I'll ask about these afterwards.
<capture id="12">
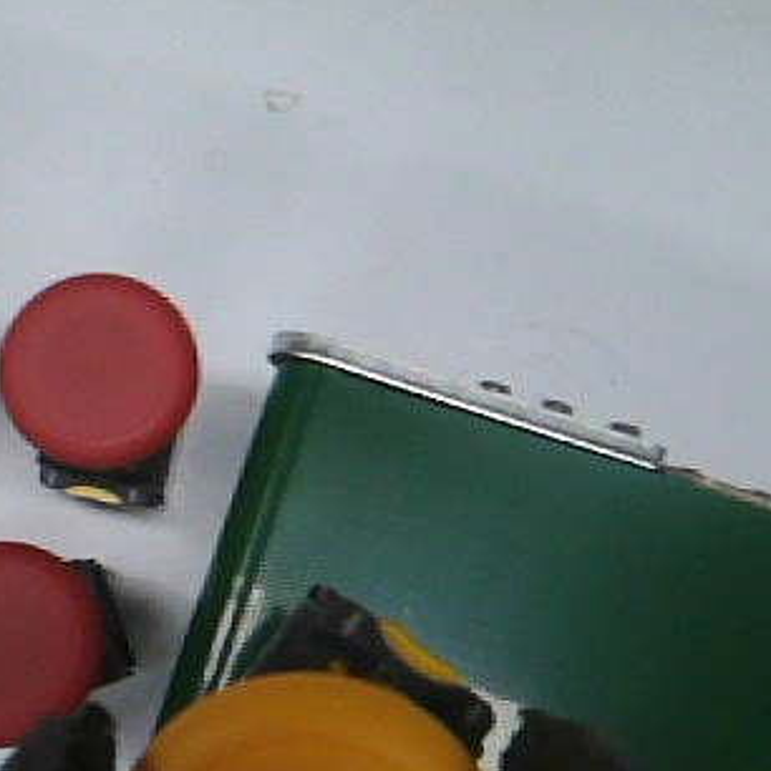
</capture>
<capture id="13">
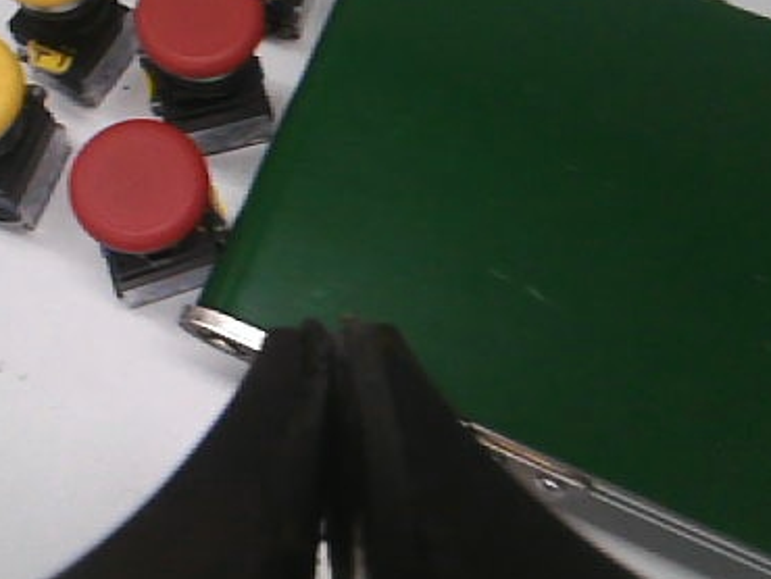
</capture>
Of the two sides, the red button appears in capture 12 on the left.
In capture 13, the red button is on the left.
